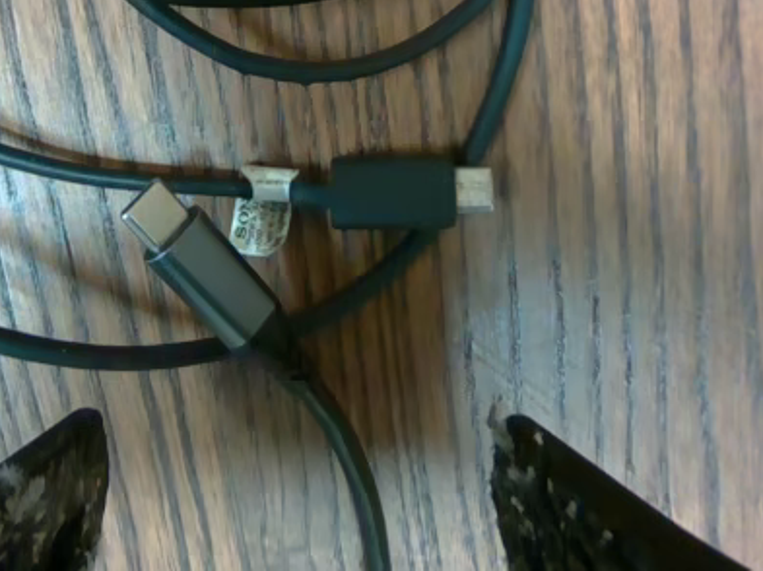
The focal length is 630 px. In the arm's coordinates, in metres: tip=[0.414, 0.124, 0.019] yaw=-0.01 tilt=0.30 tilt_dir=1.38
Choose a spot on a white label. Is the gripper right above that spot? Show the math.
White label: at (266, 206)
Going straight down, the gripper lands at: (294, 384)
Error right in the picture ~ -0.005 m
Error up in the picture ~ 0.033 m
Picture right, in the arm's axes = (cos(yaw), sin(yaw)) = (cos(-0.01), sin(-0.01)) = (1.000, -0.010)
Picture up, in the arm's axes = (-sin(yaw), cos(yaw)) = (0.010, 1.000)
Move = error right * picture right + error up * picture up = -0.005 * (1.000, -0.010) + 0.033 * (0.010, 1.000) = (-0.005, 0.033) m
Target = tip + move = (0.414, 0.124) + (-0.005, 0.033) = (0.409, 0.157) m
Distance to move = sqrt((-0.005)**2 + 0.033**2) = 0.033 m
Lined up (within 0.02 m)? 0.033 >= 0.02, so no
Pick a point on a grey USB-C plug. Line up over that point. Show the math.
Grey USB-C plug: at (199, 268)
Going straight down, the gripper lands at: (294, 384)
Error right in the picture ~ -0.016 m
Error up in the picture ~ 0.024 m
Picture right, in the arm's axes = (cos(yaw), sin(yaw)) = (cos(-0.01), sin(-0.01)) = (1.000, -0.010)
Picture up, in the arm's axes = (-sin(yaw), cos(yaw)) = (0.010, 1.000)
Move = error right * picture right + error up * picture up = -0.016 * (1.000, -0.010) + 0.024 * (0.010, 1.000) = (-0.016, 0.024) m
Target = tip + move = (0.414, 0.124) + (-0.016, 0.024) = (0.398, 0.148) m
Distance to move = sqrt((-0.016)**2 + 0.024**2) = 0.029 m
Lined up already (within 0.02 m)? 0.029 >= 0.02, so no
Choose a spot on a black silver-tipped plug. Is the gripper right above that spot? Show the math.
Black silver-tipped plug: at (414, 189)
Going straight down, the gripper lands at: (294, 384)
Error right in the picture ~ 0.021 m
Error up in the picture ~ 0.037 m
Picture right, in the arm's axes = (cos(yaw), sin(yaw)) = (cos(-0.01), sin(-0.01)) = (1.000, -0.010)
Picture up, in the arm's axes = (-sin(yaw), cos(yaw)) = (0.010, 1.000)
Move = error right * picture right + error up * picture up = 0.021 * (1.000, -0.010) + 0.037 * (0.010, 1.000) = (0.021, 0.037) m
Target = tip + move = (0.414, 0.124) + (0.021, 0.037) = (0.435, 0.161) m
Distance to move = sqrt(0.021**2 + 0.037**2) = 0.043 m
Lined up (within 0.02 m)? 0.043 >= 0.02, so no
